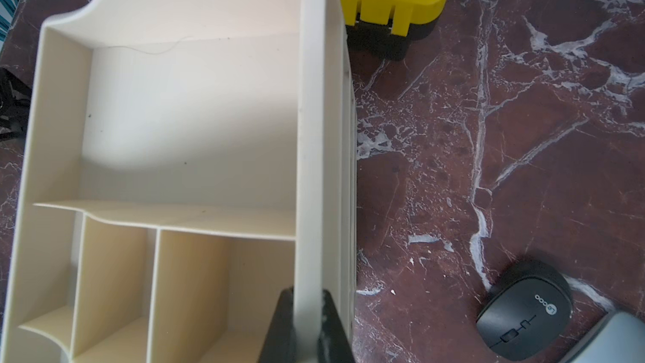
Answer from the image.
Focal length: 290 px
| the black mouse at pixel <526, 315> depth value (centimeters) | 28.5 |
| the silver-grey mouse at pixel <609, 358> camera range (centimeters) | 27.4 |
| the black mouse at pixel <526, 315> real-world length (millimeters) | 101 |
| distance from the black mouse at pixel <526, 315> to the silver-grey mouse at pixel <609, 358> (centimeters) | 7.8 |
